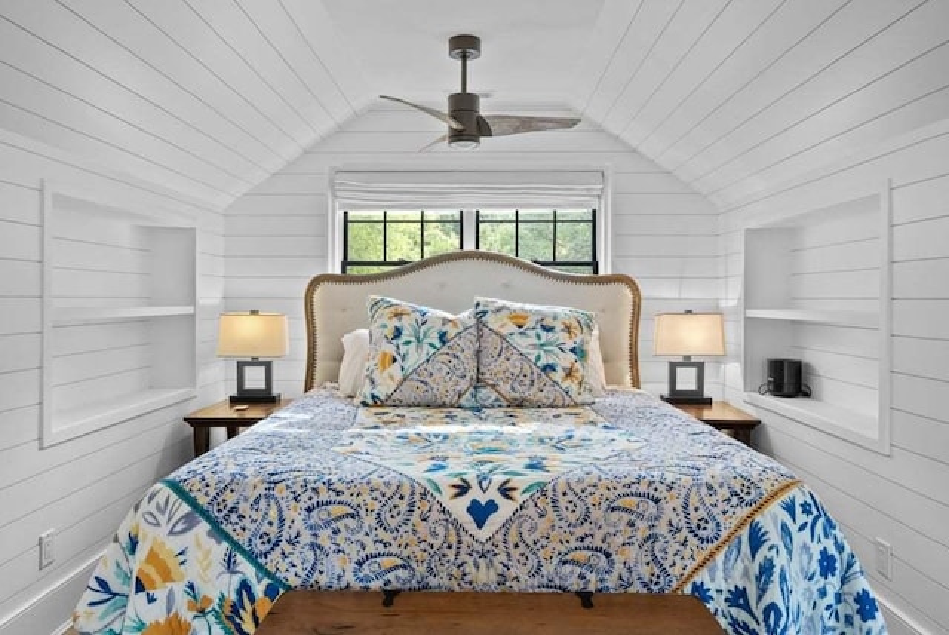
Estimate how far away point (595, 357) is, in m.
3.581
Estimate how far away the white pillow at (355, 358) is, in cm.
354.1
